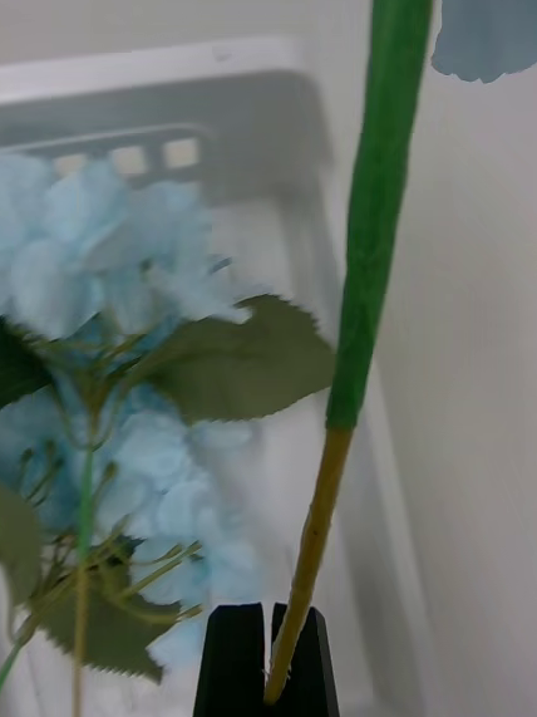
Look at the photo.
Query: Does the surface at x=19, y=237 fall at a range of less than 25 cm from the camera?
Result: Yes
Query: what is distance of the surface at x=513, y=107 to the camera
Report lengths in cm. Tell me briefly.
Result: From where the picture was taken, the surface at x=513, y=107 is about 34.0 cm away.
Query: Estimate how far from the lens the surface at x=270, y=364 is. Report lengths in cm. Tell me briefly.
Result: The depth of the surface at x=270, y=364 is 24.4 cm.
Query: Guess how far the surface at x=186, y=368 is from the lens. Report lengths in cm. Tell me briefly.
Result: Measured from the camera, the surface at x=186, y=368 is 24.6 cm away.
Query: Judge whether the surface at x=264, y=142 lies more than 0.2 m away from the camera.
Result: Yes
